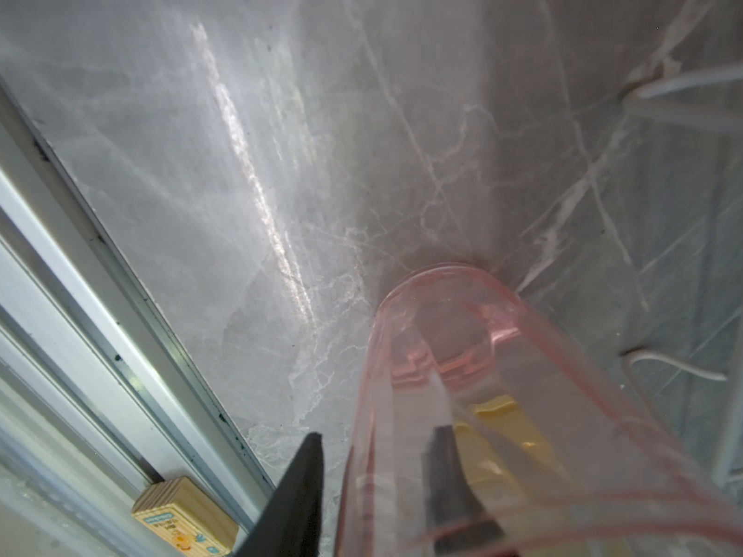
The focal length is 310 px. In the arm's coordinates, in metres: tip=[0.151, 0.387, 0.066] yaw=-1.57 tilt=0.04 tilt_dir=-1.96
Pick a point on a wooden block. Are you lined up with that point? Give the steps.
Wooden block: pixel (185, 518)
Going straight down, the gripper lands at: (373, 335)
Error right in the image ≈ -0.110 m
Error up in the image ≈ -0.113 m
Image right, in the arm's axes = (cos(yaw), sin(yaw)) = (cos(-1.57), sin(-1.57)) = (0.001, -1.000)
Image up, in the arm's axes = (-sin(yaw), cos(yaw)) = (1.000, 0.001)
Move = error right × image right + error up × image up = -0.110 × (0.001, -1.000) + (-0.113) × (1.000, 0.001) = (-0.113, 0.110) m
Goal = tip + move = (0.151, 0.387) + (-0.113, 0.110) = (0.038, 0.497) m
Length of the move = √((-0.113)² + 0.110²) = 0.158 m
Lined up (within 0.02 m)? 0.158 ≥ 0.02, so no
